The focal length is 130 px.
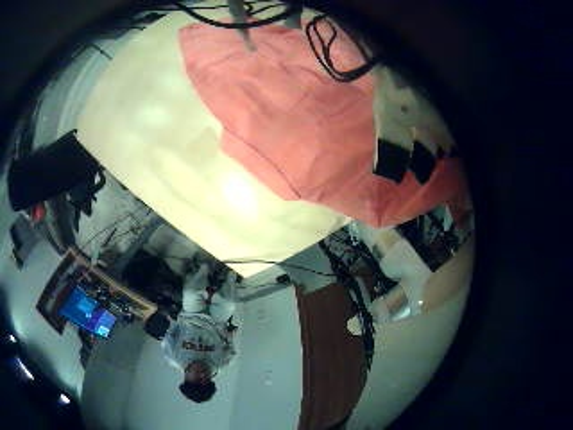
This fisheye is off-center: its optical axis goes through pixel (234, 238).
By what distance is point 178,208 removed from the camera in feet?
1.029

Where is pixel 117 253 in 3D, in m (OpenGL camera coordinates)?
(-1.935, -0.250, -1.761)

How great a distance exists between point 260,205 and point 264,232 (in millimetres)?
75

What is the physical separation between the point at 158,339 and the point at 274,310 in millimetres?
1451

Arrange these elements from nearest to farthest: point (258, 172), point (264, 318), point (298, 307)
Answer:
1. point (258, 172)
2. point (298, 307)
3. point (264, 318)

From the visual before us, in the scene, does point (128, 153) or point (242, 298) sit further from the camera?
point (242, 298)

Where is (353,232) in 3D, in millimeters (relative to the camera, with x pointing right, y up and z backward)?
(368, 20, -326)

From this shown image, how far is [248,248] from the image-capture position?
373 mm

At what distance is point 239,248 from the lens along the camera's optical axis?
0.377 meters

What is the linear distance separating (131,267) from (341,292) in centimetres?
263.3

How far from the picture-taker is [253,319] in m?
1.699

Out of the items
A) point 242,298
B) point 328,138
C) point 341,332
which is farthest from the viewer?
point 242,298

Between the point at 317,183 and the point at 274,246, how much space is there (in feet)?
0.684

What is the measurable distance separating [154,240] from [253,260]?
4.912 ft

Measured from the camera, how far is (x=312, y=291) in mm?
1501

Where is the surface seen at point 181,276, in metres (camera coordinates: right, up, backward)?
(-0.805, -0.589, -1.928)

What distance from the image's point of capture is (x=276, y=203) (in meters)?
0.277

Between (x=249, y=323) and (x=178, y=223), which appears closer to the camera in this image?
(x=178, y=223)

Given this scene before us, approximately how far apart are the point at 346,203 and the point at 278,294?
1.822m

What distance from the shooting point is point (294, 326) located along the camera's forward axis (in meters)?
1.250

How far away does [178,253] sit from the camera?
5.183 feet

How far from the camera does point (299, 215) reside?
28.9 cm
